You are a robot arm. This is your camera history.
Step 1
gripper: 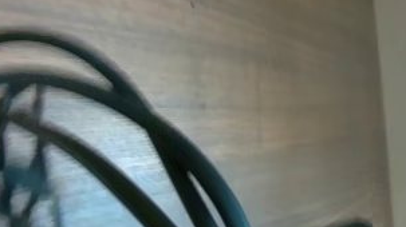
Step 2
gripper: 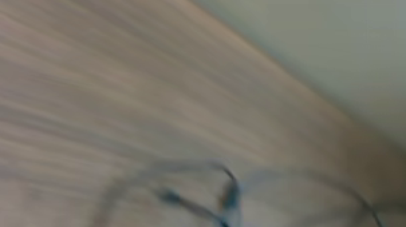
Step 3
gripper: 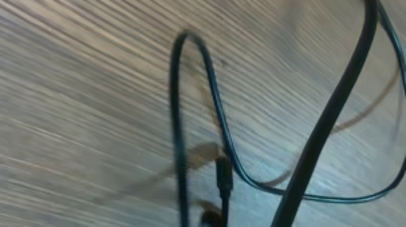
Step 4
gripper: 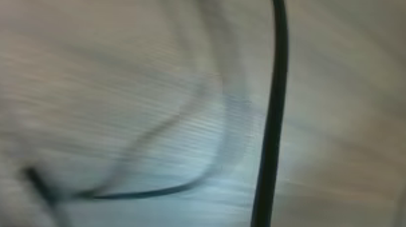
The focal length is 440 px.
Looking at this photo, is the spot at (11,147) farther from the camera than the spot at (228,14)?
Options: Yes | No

No

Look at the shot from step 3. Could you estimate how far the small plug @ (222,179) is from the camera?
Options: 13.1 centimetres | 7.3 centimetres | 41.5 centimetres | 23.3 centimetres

23.3 centimetres

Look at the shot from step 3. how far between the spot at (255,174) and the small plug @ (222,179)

2.0 centimetres

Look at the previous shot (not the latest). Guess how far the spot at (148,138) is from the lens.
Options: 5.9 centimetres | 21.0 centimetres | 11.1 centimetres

21.0 centimetres

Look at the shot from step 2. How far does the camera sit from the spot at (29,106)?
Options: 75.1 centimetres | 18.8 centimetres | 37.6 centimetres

37.6 centimetres

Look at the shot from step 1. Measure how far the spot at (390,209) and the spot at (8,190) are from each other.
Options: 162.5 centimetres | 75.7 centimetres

75.7 centimetres

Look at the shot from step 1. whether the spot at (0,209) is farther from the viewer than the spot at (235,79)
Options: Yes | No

No

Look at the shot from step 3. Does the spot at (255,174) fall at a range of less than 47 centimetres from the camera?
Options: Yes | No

Yes

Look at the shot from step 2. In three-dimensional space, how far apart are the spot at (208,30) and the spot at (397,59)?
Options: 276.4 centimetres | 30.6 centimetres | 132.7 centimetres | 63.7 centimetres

30.6 centimetres

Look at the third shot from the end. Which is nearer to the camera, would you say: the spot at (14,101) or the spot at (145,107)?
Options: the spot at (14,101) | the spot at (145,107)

the spot at (14,101)

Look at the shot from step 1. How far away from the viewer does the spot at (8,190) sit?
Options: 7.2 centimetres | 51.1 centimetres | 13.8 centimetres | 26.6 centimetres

26.6 centimetres

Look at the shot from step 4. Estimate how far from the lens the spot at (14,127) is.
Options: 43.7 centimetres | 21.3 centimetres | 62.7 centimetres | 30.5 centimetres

21.3 centimetres

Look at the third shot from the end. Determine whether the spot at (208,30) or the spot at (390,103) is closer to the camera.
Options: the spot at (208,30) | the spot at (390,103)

the spot at (208,30)

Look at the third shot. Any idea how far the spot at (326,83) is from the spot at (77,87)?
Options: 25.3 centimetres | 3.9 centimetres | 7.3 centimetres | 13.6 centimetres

13.6 centimetres

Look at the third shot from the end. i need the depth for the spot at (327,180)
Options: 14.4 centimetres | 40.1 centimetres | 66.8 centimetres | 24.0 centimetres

66.8 centimetres

